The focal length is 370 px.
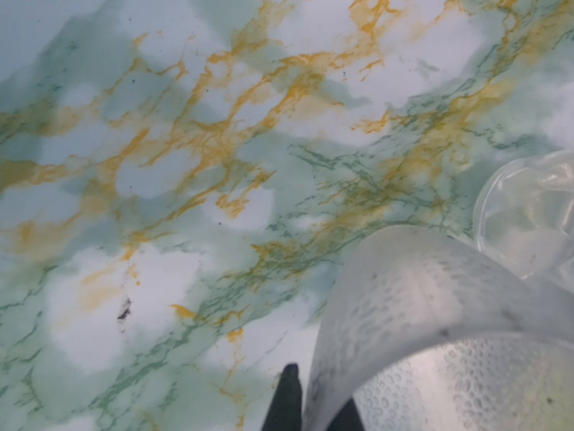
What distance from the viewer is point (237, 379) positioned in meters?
0.16

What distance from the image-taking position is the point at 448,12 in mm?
140

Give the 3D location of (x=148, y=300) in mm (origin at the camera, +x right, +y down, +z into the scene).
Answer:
(-53, 29, 153)

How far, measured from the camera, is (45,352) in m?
0.15

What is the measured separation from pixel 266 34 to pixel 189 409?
142mm

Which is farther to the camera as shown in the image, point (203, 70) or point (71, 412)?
point (71, 412)

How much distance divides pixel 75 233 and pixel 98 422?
0.07 metres

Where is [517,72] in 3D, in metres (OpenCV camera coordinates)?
(0.097, -0.056, 0.146)

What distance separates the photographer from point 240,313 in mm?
156

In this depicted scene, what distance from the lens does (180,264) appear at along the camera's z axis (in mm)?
151

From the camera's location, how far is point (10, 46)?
13.3 cm

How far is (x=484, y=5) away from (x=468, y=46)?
1.7 cm

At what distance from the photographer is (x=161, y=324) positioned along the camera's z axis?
0.507 feet

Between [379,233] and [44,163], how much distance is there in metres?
0.13

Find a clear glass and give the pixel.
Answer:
(445, 321)

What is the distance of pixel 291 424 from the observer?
3.05 inches
